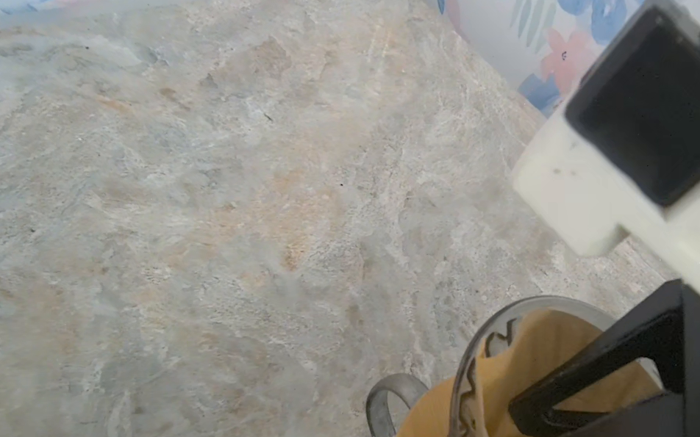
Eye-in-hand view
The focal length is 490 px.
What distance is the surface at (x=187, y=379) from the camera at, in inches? The camera is 12.5in from the surface at (x=187, y=379).
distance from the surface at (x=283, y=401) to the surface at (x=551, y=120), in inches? Roughly 10.4in in a straight line.
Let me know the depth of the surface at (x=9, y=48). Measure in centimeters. I'd estimate 45.6cm.
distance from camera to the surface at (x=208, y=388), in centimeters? The camera is 31.7cm from the surface at (x=208, y=388).
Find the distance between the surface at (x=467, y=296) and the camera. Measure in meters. I'd say 0.400m.
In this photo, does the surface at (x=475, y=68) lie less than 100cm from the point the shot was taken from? Yes.
